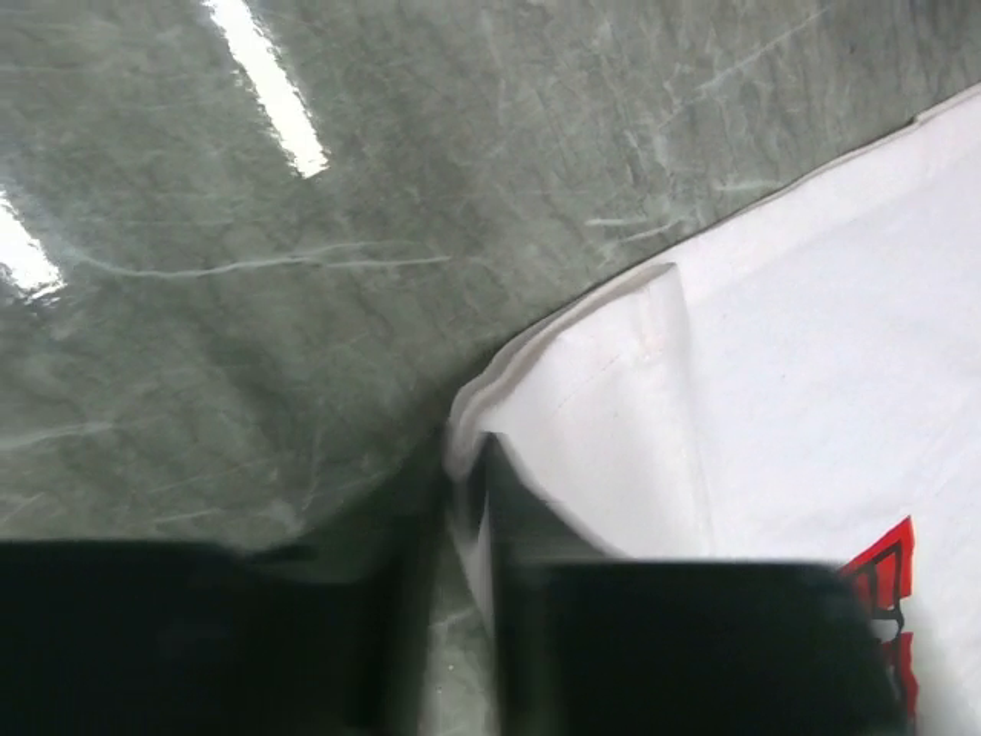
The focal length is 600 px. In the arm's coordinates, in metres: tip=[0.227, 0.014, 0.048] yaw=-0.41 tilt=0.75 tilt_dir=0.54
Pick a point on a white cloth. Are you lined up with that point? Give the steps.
White cloth: at (761, 394)
Spot straight below the gripper: (408, 396)
Error right in the picture ≈ 0.154 m
Error up in the picture ≈ -0.020 m
Picture right, in the arm's axes = (cos(yaw), sin(yaw)) = (cos(-0.41), sin(-0.41)) = (0.917, -0.399)
Picture up, in the arm's axes = (-sin(yaw), cos(yaw)) = (0.399, 0.917)
Move = error right * picture right + error up * picture up = 0.154 * (0.917, -0.399) + (-0.020) * (0.399, 0.917) = (0.133, -0.080) m
Target = tip + move = (0.227, 0.014) + (0.133, -0.080) = (0.360, -0.066) m
Distance to move = sqrt(0.133^2 + (-0.080)^2) = 0.155 m
Lined up (within 0.02 m)? 0.155 >= 0.02, so no
